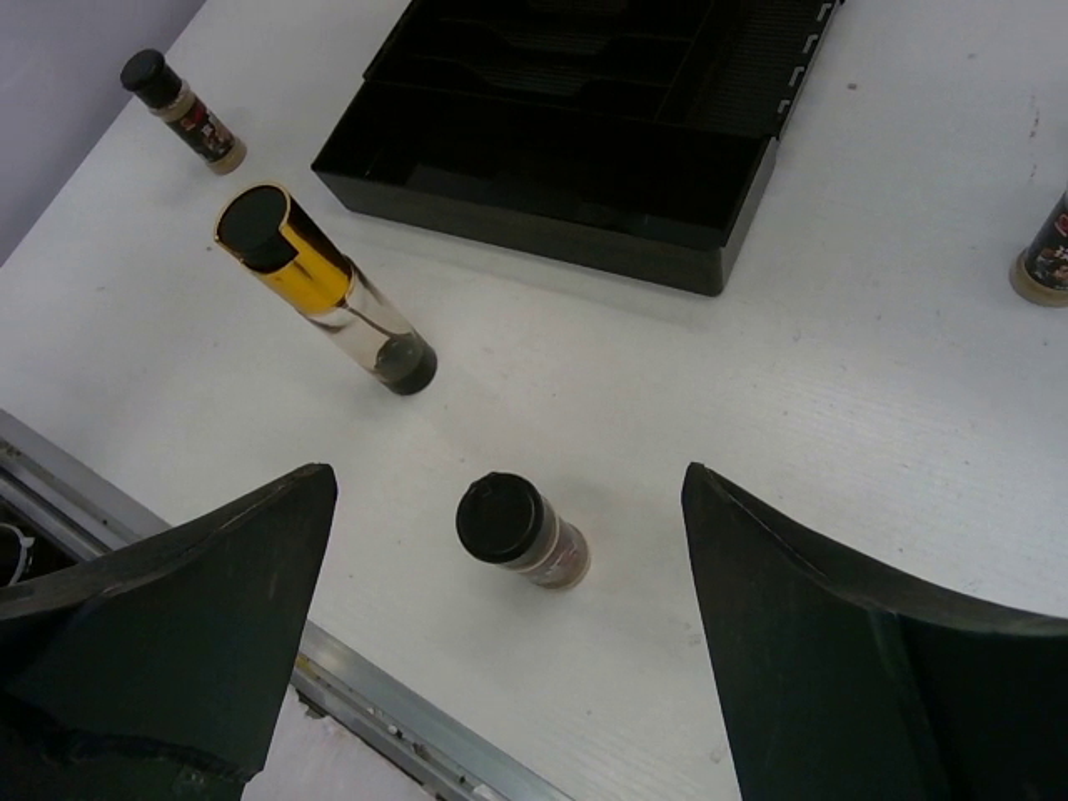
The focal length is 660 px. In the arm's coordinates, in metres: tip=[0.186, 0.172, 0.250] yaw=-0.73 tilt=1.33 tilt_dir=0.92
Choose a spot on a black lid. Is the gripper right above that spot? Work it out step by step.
Black lid: pixel (503, 509)
Going straight down, the gripper lands at: (652, 617)
Gap right in the picture ≈ -0.048 m
Gap up in the picture ≈ 0.035 m
Picture right, in the arm's axes = (cos(yaw), sin(yaw)) = (cos(-0.73), sin(-0.73)) = (0.745, -0.667)
Picture up, in the arm's axes = (-sin(yaw), cos(yaw)) = (0.667, 0.745)
Move = gap right · picture right + gap up · picture up = -0.048 · (0.745, -0.667) + 0.035 · (0.667, 0.745) = (-0.012, 0.058) m
Goal = tip + move = (0.186, 0.172) + (-0.012, 0.058) = (0.174, 0.230) m
Length of the move = √((-0.012)² + 0.058²) = 0.059 m
Lined up (within 0.02 m)? 0.059 ≥ 0.02, so no
